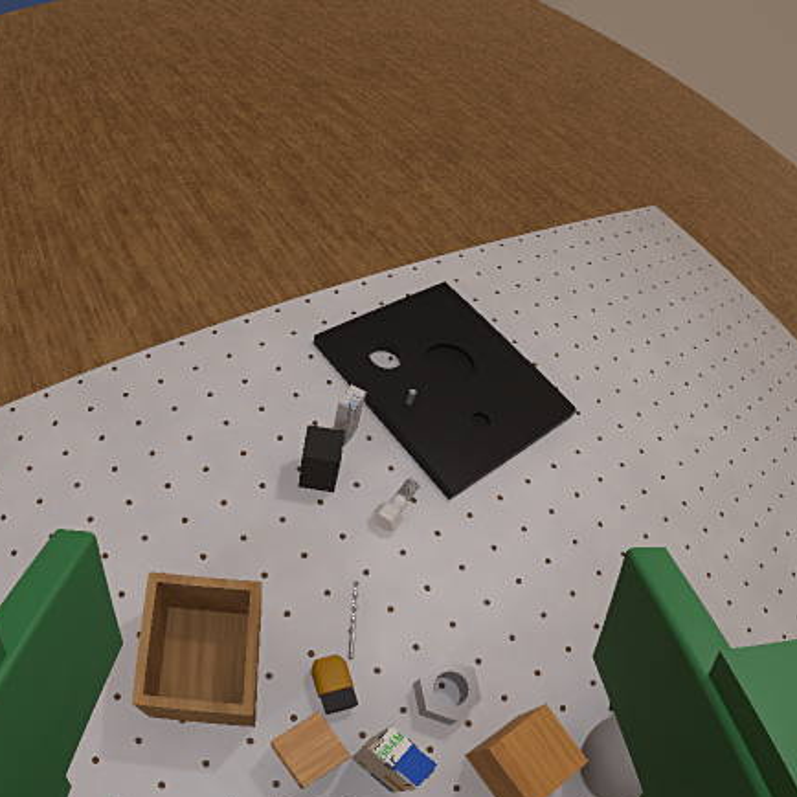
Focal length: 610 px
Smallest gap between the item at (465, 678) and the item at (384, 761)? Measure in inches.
roughly 1.4 inches
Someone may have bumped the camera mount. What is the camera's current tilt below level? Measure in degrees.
roughly 50 degrees
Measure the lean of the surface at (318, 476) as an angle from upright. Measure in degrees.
roughly 0 degrees
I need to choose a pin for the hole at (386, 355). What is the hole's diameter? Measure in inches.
roughly 1.2 inches
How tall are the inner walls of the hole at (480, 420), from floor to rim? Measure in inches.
roughly 0.2 inches
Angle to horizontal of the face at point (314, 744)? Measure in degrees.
roughly 0 degrees
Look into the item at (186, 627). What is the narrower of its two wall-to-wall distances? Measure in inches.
roughly 2.3 inches
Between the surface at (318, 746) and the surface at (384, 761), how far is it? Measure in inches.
roughly 2.1 inches
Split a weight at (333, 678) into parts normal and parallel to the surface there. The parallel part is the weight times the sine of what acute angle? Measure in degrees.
roughly 1 degree
